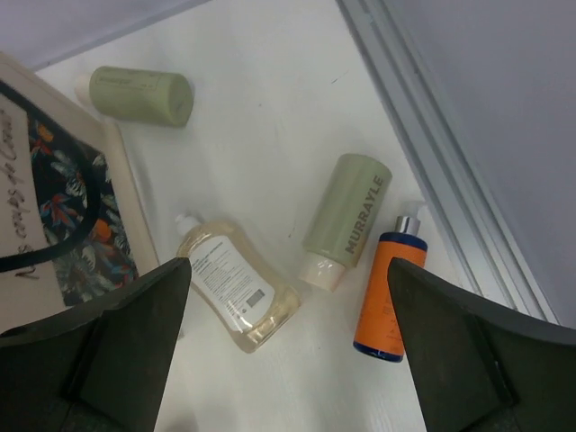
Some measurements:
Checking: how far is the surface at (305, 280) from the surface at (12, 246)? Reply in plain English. Straight line: 10.7 in.
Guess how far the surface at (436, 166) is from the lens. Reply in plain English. About 18.2 in from the camera.
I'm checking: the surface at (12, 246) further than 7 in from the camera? Yes.
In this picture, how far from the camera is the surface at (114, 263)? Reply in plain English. The camera is 16.4 in from the surface at (114, 263).
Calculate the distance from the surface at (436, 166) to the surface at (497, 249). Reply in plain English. 5.1 in
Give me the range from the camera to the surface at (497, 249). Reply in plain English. I'd estimate 17.3 in.
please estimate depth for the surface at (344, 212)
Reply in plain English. It's 15.4 in away.
